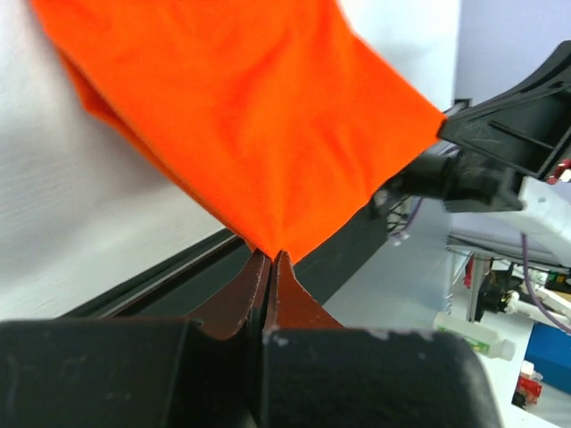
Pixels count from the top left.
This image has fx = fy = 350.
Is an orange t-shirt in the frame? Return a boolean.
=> true
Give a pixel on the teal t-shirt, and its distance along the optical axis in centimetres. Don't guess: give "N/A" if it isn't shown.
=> N/A
